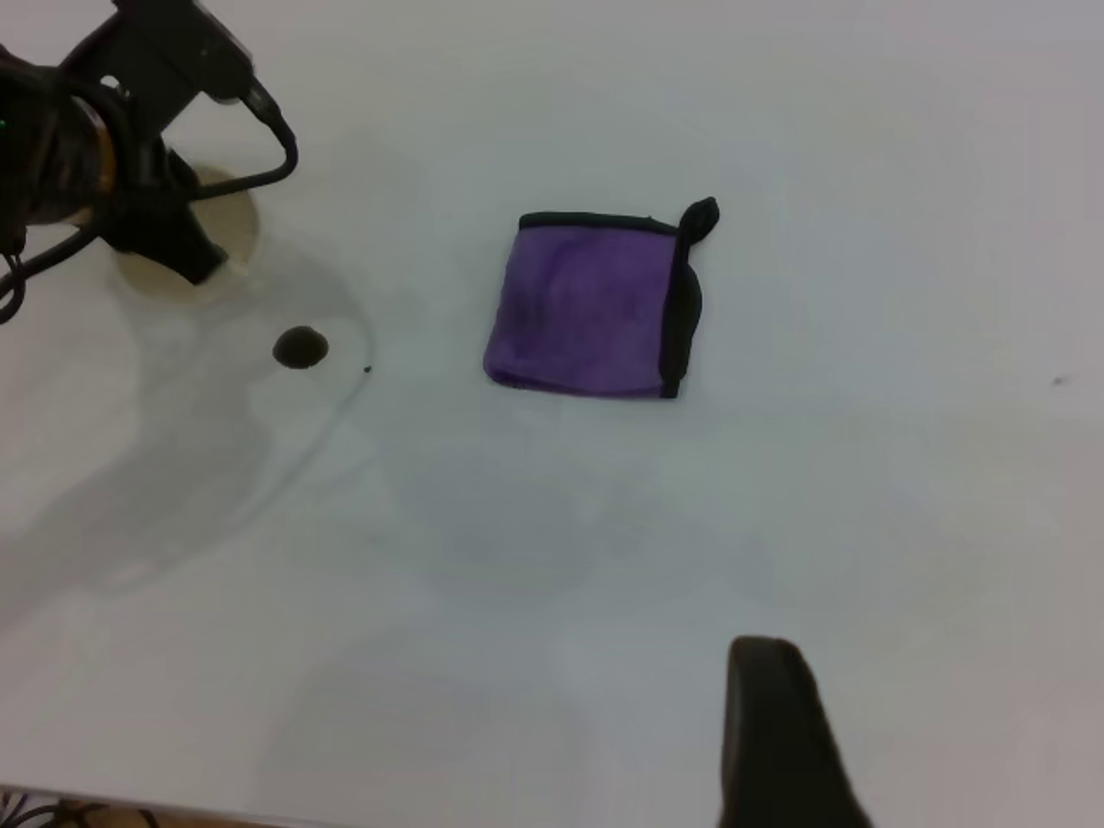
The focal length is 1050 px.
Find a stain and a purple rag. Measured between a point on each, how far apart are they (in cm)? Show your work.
Stain: at (301, 345), depth ≈ 60.5 cm
Purple rag: at (599, 306), depth ≈ 59.4 cm
Gap across the image ≈ 17.3 cm
Depth gap = 60.5 - 59.4 = 1.1 cm
Straight-line distance = √(gap across the image² + depth gap²) = √(17.3² + 1.1²) = 17.3 cm
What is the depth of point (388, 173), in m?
0.67
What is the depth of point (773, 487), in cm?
53.3
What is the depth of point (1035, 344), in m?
0.57
